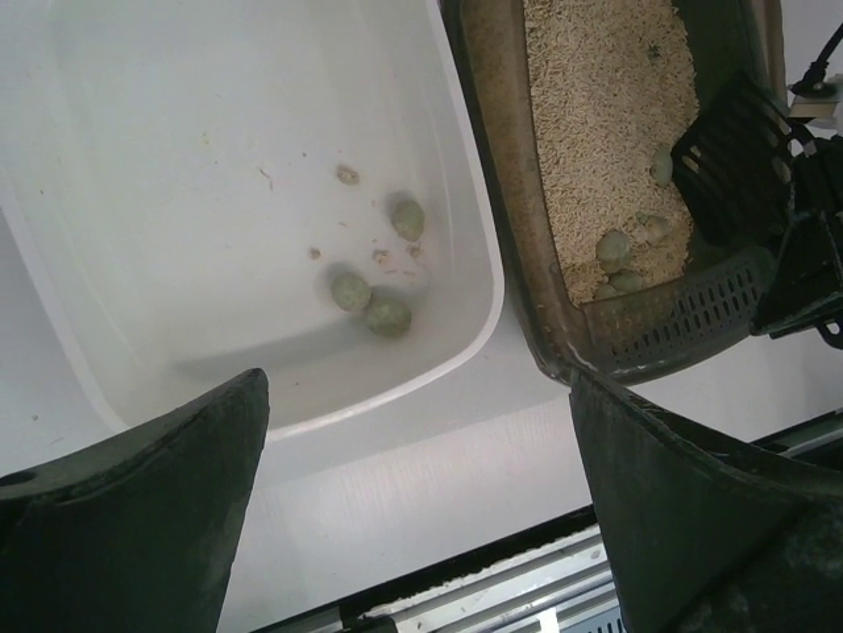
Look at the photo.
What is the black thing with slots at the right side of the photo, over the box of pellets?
It looks like a slotted scoop, the kind used for sifting litter.
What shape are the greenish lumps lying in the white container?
They are roundish, slightly irregular lumps.
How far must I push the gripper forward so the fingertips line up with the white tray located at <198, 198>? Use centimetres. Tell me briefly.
22.8 centimeters along the approach axis.
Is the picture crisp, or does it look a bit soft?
It looks a bit soft and slightly grainy, though the main objects are still easy to make out.
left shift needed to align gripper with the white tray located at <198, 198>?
Yep
